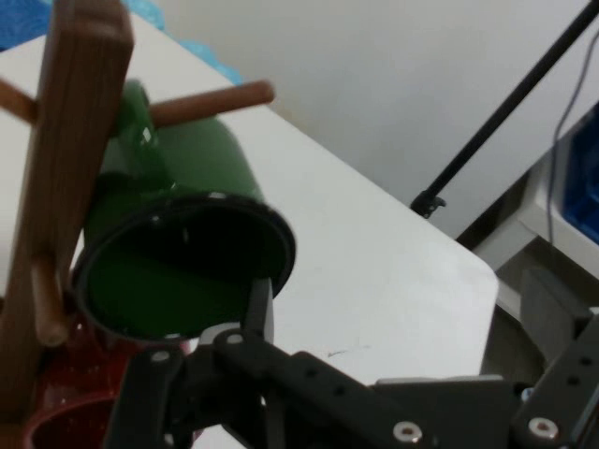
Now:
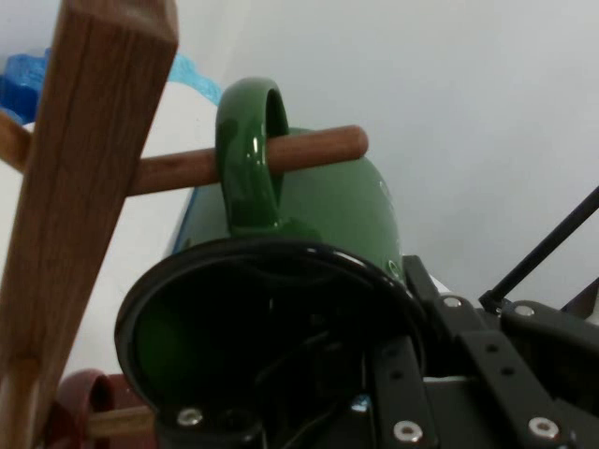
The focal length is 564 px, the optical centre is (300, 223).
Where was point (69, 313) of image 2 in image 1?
[73, 222]
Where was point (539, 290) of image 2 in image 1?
[466, 186]
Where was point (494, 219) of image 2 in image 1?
[425, 124]
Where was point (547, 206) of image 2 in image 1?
[471, 109]
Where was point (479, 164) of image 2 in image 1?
[409, 73]
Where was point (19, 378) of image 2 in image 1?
[42, 268]
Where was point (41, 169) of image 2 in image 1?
[50, 127]
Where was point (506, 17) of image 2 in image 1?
out of view
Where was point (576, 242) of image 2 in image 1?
[496, 141]
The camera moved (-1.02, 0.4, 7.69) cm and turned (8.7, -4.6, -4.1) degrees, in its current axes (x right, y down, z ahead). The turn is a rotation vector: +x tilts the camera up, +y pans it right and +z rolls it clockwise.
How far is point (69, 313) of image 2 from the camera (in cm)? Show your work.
Match in image 1: (73, 222)
Lens distortion: small
Without the rotation = (73, 222) rotated by (-8.7, 4.6, 4.1) degrees = (120, 293)
Disparity in x = 120 - 69 = 51 px
Pixels from centre = 120 - 300 = -180 px
Depth = (focal length × move right - pixels from centre × move ahead) / disparity = (564 × (-1.02) - (-180) × 7.69) / 51 = (-575.28 - (-1384.2)) / 51 = 808.92 / 51 = 15.9 cm
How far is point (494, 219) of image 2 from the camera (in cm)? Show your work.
Match in image 1: (425, 124)
Lens distortion: small
Without the rotation = (425, 124) rotated by (-8.7, 4.6, 4.1) degrees = (475, 220)
Disparity in x = 475 - 494 = -19 px
Pixels from centre = 475 - 300 = 175 px
Depth = (focal length × move right - pixels from centre × move ahead) / disparity = (564 × (-1.02) - 175 × 7.69) / (-19) = (-575.28 - 1345.75) / (-19) = -1921.03 / (-19) = 101.1 cm
